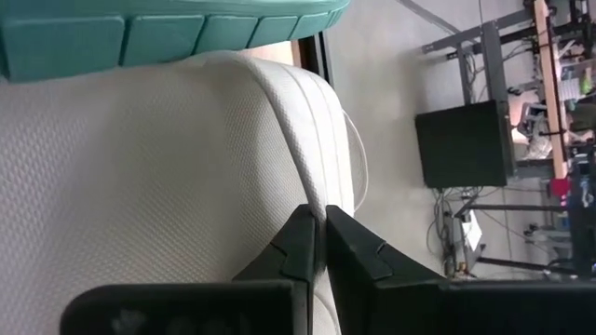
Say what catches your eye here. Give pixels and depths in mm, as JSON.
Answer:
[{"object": "slide", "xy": [159, 177], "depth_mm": 118}]

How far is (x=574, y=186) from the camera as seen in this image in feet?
7.88

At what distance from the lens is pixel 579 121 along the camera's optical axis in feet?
7.45

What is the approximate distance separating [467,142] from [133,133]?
8.137ft

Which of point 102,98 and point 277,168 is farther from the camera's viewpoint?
point 277,168

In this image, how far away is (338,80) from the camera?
180.1 centimetres

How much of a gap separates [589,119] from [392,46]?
1.57m

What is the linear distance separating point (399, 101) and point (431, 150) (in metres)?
0.48

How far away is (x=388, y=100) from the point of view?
7.220ft

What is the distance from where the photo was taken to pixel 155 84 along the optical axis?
118 mm

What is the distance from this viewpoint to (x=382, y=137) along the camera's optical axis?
2102mm

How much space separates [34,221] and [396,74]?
2.48 meters

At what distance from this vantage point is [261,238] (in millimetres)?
127

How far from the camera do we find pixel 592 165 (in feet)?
7.49

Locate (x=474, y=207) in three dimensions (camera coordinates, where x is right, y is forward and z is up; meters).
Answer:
(1.625, 2.743, -0.380)

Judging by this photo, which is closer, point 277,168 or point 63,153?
point 63,153

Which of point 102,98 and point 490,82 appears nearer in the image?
point 102,98

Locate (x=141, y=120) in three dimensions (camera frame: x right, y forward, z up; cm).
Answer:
(-6.0, 11.6, 1.7)
